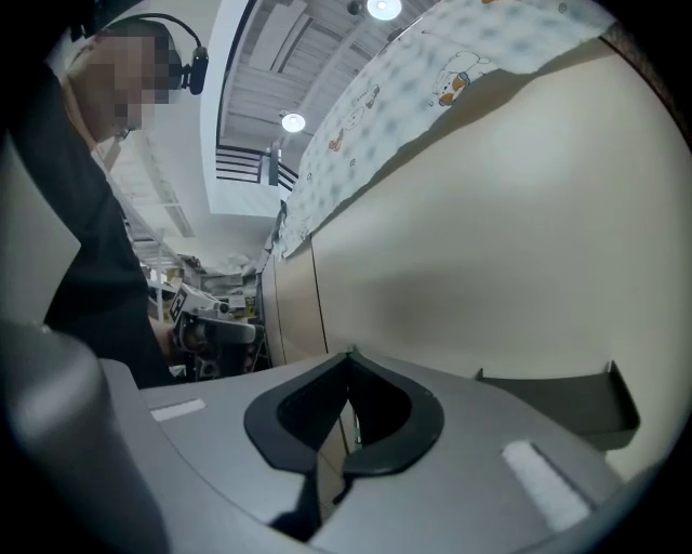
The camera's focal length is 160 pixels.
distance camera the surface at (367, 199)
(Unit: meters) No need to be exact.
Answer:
0.34 meters.
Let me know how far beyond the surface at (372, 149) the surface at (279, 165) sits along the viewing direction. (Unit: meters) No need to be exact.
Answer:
2.34 meters.
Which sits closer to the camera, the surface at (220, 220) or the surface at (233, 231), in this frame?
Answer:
The surface at (220, 220).
